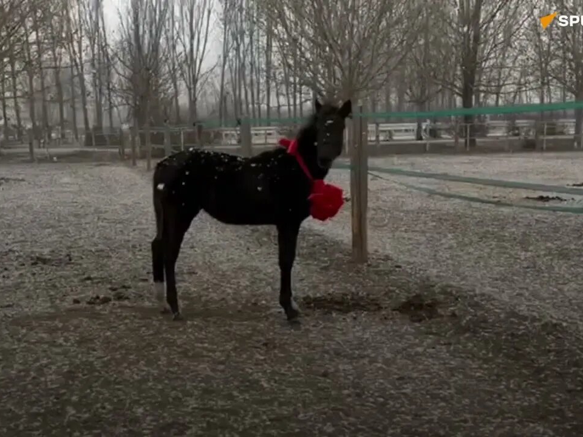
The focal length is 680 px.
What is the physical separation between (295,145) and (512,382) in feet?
5.97

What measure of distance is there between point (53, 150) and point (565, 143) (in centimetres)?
2076

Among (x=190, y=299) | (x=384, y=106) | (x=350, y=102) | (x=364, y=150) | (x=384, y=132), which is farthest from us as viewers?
(x=384, y=106)

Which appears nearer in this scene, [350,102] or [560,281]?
[350,102]

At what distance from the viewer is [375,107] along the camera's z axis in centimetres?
3714

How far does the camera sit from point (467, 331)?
408cm

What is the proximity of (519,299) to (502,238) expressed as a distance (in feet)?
8.48

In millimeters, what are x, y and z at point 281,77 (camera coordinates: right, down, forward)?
(-426, -5912, 28487)

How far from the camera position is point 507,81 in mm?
31914

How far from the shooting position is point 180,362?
3.52 metres

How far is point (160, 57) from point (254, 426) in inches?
1229

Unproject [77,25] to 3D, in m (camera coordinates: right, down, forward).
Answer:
(-11.38, -10.30, 35.47)

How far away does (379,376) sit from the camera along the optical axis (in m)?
3.34

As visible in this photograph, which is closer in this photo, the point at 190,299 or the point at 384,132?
the point at 190,299

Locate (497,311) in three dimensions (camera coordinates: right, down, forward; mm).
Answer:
(1328, 600, 4461)

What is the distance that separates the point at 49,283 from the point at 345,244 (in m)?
2.99

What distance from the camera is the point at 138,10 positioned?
32.8 metres

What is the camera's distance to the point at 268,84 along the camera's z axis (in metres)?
36.9

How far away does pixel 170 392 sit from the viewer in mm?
3121

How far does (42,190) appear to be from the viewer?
13.3m

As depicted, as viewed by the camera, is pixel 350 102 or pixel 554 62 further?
pixel 554 62

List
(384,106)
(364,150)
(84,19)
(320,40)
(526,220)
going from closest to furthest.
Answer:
(364,150), (526,220), (320,40), (84,19), (384,106)

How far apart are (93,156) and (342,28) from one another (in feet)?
37.4
